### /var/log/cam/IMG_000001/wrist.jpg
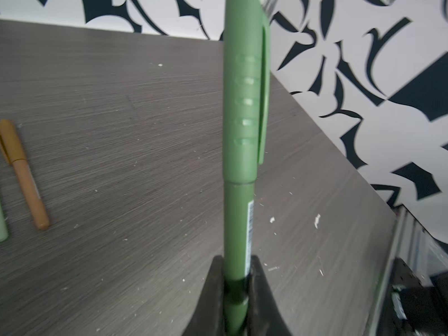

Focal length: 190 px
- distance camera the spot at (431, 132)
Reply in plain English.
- The spot at (431, 132) has a depth from the camera of 44.2 centimetres.
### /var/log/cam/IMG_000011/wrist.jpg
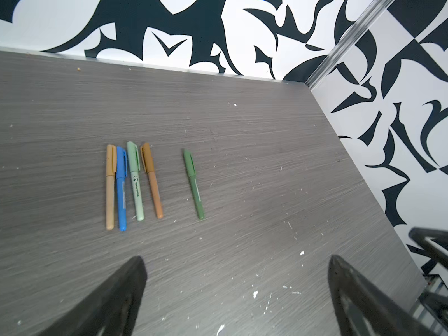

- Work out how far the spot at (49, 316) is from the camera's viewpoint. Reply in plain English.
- As far as I can tell, the spot at (49, 316) is 24.5 centimetres from the camera.
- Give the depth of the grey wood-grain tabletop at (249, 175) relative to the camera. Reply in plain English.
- The depth of the grey wood-grain tabletop at (249, 175) is 44.5 centimetres.
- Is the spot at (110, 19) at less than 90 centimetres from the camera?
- Yes.
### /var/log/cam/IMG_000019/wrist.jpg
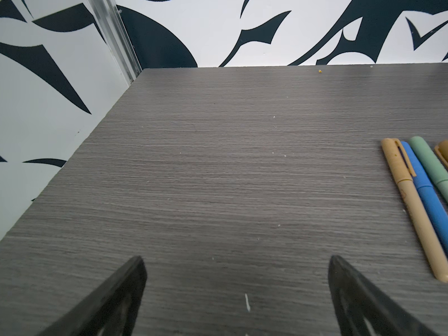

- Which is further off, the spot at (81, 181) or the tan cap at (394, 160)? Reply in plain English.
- Comparing the tan cap at (394, 160) and the spot at (81, 181), the more distant object is the spot at (81, 181).
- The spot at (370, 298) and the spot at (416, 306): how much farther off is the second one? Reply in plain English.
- The distance from the camera to the spot at (416, 306) minus the distance to the spot at (370, 298) comes out to 6.2 centimetres.
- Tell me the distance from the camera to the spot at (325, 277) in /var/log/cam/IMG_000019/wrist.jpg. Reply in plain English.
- Along the camera's viewing axis, the spot at (325, 277) in /var/log/cam/IMG_000019/wrist.jpg is 14.6 centimetres out.
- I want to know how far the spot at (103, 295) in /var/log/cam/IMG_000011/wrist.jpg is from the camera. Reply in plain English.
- As far as I can tell, the spot at (103, 295) in /var/log/cam/IMG_000011/wrist.jpg is 7.6 centimetres from the camera.
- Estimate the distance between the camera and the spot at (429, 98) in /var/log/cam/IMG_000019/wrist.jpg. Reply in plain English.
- The camera is separated from the spot at (429, 98) in /var/log/cam/IMG_000019/wrist.jpg by 26.2 centimetres.
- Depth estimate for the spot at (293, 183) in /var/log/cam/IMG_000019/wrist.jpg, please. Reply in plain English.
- From where the picture was taken, the spot at (293, 183) in /var/log/cam/IMG_000019/wrist.jpg is about 20.1 centimetres away.
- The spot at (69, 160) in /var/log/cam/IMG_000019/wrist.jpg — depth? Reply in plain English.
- Seen from the camera, the spot at (69, 160) in /var/log/cam/IMG_000019/wrist.jpg lies at a depth of 26.5 centimetres.
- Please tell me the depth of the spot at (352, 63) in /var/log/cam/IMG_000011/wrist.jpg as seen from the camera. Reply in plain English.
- In camera coordinates, the spot at (352, 63) in /var/log/cam/IMG_000011/wrist.jpg has a depth of 64.6 centimetres.
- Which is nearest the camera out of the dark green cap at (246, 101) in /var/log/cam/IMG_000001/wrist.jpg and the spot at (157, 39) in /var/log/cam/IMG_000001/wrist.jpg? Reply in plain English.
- Looking at the dark green cap at (246, 101) in /var/log/cam/IMG_000001/wrist.jpg and the spot at (157, 39) in /var/log/cam/IMG_000001/wrist.jpg, what sits nearer the lens is the dark green cap at (246, 101) in /var/log/cam/IMG_000001/wrist.jpg.
